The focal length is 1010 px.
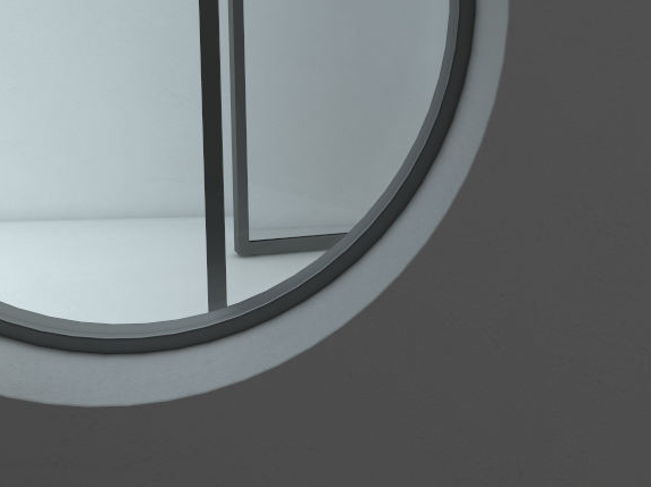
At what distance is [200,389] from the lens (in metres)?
1.89

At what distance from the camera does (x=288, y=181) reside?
160 feet

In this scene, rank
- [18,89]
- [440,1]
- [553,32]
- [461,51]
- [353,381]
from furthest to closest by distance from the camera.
[440,1] > [18,89] > [461,51] > [353,381] > [553,32]

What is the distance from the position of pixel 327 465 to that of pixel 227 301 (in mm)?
36030

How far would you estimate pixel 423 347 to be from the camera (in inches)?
74.4

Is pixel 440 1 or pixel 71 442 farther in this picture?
pixel 440 1

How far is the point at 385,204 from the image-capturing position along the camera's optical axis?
6.89 feet

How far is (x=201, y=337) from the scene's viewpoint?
6.97 ft

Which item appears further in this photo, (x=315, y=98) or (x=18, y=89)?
(x=315, y=98)

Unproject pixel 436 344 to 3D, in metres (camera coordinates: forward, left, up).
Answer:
(1.89, -0.20, -0.18)

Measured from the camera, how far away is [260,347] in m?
1.99

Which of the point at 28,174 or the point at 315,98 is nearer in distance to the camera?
the point at 28,174

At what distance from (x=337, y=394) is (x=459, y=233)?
1.23ft

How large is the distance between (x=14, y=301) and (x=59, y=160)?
3.35m

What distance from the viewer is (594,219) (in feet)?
6.09

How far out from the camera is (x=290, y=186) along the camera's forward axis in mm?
48767

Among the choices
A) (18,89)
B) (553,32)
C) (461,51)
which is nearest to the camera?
(553,32)

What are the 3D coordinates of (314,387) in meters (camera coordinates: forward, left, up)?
(1.89, 0.02, -0.27)

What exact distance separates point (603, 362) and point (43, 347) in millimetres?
1118

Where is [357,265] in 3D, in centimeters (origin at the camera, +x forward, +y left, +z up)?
(209, -6, -4)

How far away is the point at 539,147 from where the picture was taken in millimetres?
1818

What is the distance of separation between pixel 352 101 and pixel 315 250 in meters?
12.3

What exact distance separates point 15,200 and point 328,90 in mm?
28629
